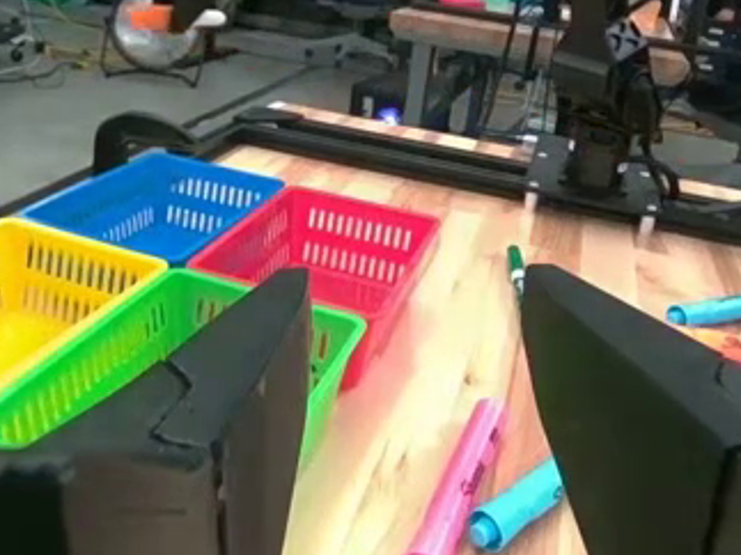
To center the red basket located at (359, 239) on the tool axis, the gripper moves 9 mm to the left and 167 mm down.
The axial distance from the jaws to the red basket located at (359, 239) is 382 mm.
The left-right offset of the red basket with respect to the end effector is 9 mm to the left.
